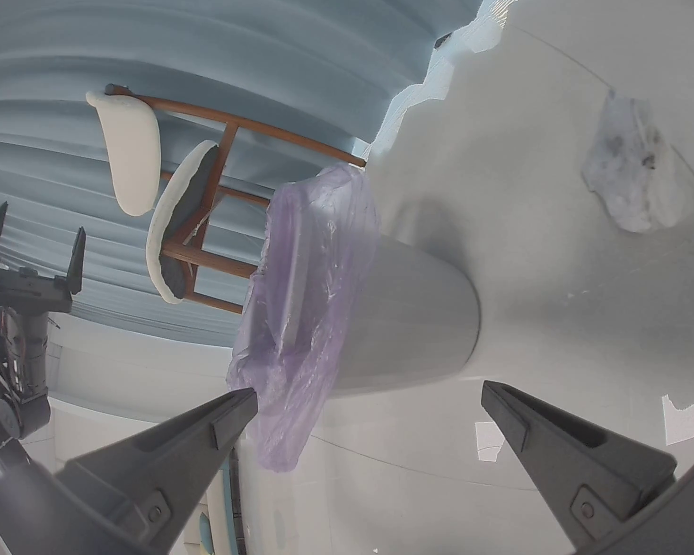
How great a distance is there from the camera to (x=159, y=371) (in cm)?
282.3

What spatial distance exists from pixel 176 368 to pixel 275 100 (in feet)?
12.215

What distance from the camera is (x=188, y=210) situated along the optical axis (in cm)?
48.1

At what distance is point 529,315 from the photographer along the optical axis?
22.1cm

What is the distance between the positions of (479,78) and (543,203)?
0.300 metres

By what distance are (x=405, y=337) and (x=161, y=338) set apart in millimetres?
3549

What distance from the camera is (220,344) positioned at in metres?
3.085

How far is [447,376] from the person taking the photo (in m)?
0.285

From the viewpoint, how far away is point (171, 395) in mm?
2832

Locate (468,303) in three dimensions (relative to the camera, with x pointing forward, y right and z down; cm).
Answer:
(26.5, 14.2, 3.1)

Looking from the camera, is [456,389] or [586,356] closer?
[586,356]

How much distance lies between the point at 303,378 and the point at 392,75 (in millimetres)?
628

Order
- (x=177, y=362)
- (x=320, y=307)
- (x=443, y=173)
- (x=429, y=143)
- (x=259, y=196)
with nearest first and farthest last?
(x=320, y=307), (x=443, y=173), (x=429, y=143), (x=259, y=196), (x=177, y=362)

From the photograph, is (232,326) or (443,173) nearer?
(443,173)

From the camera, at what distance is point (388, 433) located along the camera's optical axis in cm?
38.4

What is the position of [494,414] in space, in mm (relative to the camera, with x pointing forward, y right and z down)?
(81, 59, 56)

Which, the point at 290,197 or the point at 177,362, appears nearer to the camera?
the point at 290,197

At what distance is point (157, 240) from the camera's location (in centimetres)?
35.5

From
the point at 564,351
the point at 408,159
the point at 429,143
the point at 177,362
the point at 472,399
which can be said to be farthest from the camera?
the point at 177,362

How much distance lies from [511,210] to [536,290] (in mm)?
108

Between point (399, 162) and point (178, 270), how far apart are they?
57.7 cm

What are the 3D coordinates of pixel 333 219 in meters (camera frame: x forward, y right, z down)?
(0.171, -0.010, -0.041)

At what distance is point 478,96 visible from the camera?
1.071ft
